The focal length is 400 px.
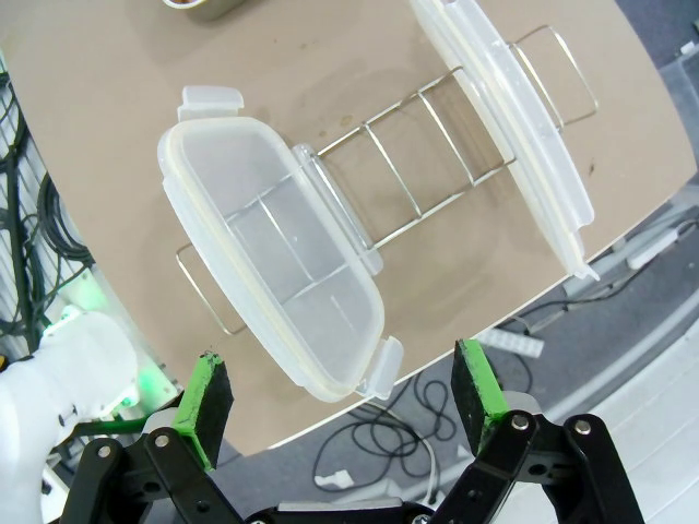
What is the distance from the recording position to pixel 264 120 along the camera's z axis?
0.320 meters

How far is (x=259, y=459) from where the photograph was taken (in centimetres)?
142.2

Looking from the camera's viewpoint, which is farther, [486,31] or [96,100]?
[96,100]

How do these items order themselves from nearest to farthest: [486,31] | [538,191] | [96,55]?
[486,31] < [538,191] < [96,55]

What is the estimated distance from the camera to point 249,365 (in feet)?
1.212

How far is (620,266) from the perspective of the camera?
118.0 cm

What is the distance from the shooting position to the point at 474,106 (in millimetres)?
306

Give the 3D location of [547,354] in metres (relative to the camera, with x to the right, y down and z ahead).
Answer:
(0.695, 0.297, 1.259)

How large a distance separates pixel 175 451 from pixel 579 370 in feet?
4.977

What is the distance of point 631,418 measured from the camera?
3.489 feet

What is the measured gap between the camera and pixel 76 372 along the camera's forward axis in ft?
1.344

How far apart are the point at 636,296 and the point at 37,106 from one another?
1689 mm

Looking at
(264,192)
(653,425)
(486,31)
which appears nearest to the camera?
(486,31)

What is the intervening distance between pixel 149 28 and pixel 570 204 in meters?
0.390

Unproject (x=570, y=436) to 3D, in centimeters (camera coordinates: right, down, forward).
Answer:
(5.6, 4.2, 8.4)

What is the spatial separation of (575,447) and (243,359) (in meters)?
0.332

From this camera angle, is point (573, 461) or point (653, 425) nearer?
point (573, 461)

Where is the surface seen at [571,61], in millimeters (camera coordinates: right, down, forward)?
(204, -192, 291)

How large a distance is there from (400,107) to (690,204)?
1512mm

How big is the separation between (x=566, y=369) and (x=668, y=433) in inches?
18.58

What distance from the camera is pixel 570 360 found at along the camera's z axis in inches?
49.66

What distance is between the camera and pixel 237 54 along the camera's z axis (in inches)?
12.12

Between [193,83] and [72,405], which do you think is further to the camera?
[72,405]
